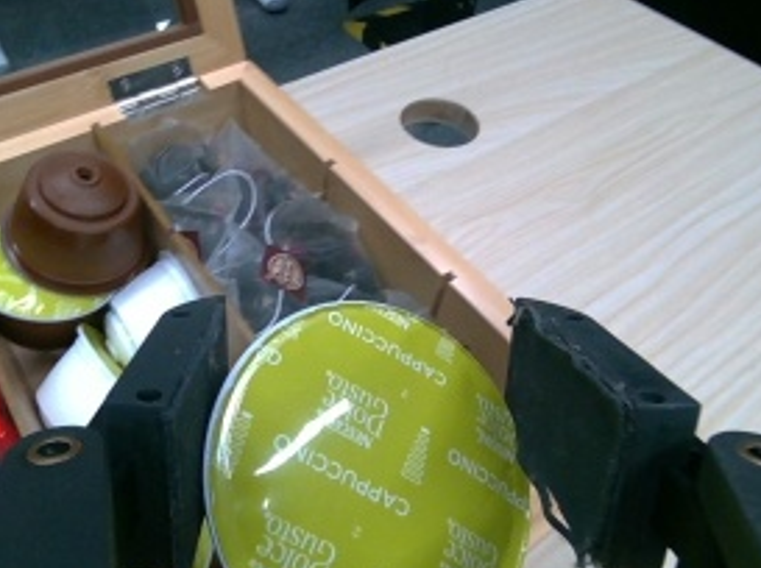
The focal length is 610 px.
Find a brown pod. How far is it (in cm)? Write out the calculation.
Location: (73, 224)
Opposite edges: (20, 195), (147, 258)
Apparent size = √((147 − 20)² + (258 − 195)²) = 142 px
Real size ≈ 4.8 cm
Distance = focal length × real size ÷ apparent size = 610 × 4.8 ÷ 142 = 20.6 cm
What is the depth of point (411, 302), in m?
0.214
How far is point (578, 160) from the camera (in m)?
0.366
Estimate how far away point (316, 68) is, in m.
1.514
